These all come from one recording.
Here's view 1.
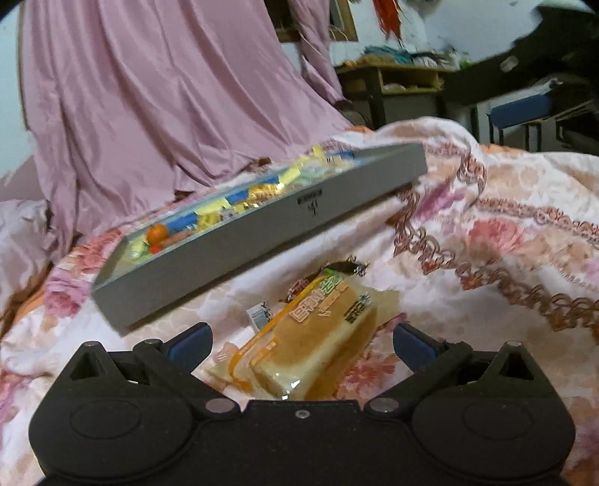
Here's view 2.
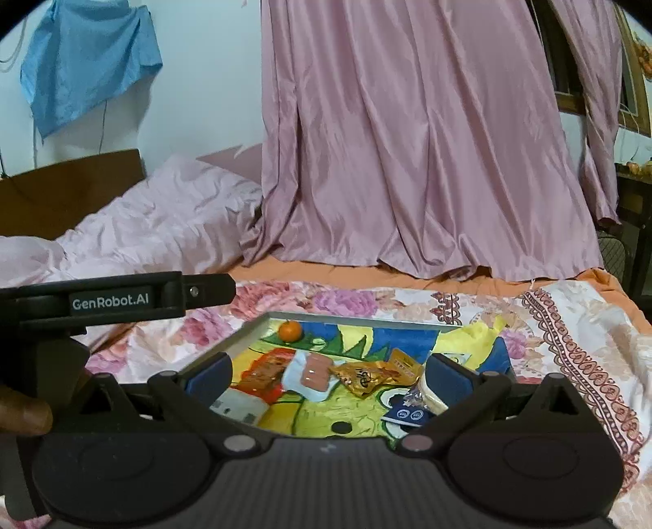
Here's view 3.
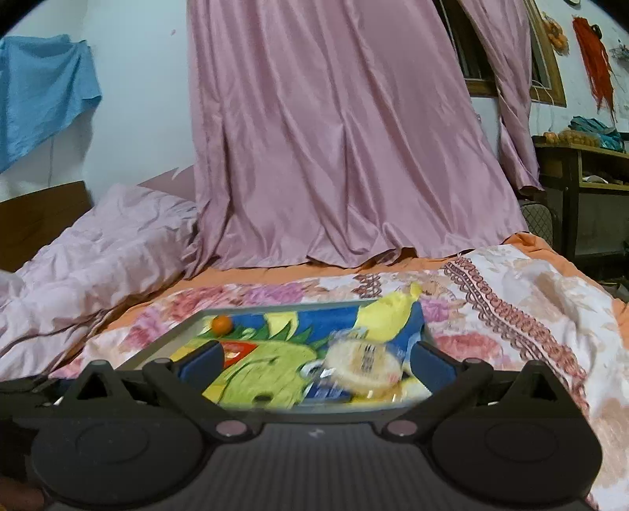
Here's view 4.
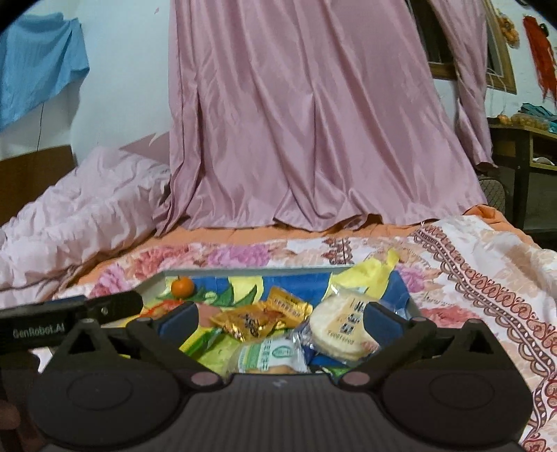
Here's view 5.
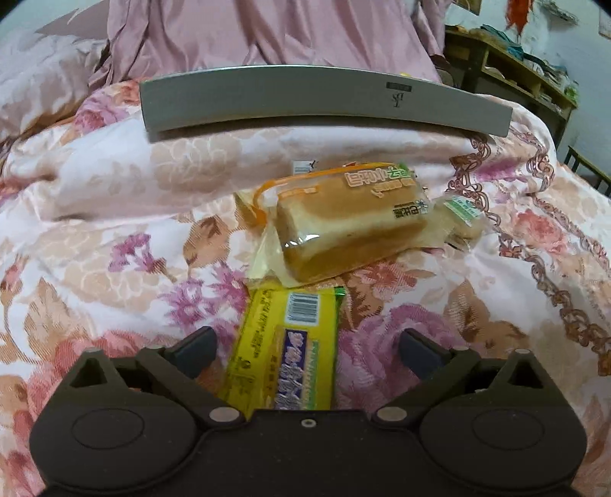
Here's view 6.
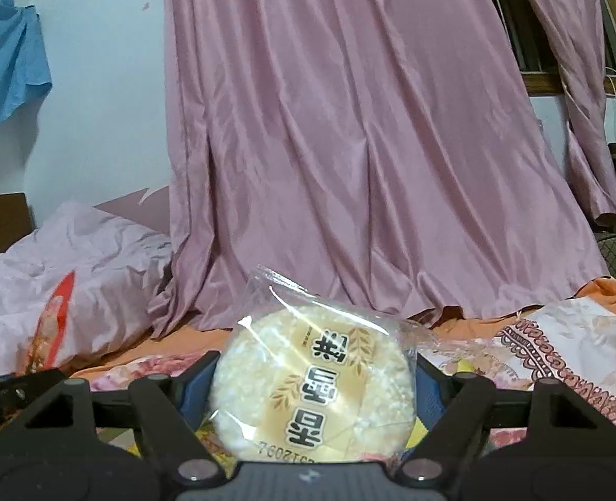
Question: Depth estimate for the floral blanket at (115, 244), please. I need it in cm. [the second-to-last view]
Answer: 15.8 cm from the camera.

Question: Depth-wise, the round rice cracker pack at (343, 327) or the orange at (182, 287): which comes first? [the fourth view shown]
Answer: The round rice cracker pack is the nearer one.

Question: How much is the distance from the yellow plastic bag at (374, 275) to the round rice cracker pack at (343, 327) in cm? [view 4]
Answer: Roughly 13.3 cm.

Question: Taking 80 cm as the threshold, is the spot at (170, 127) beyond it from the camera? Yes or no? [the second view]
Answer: Yes.

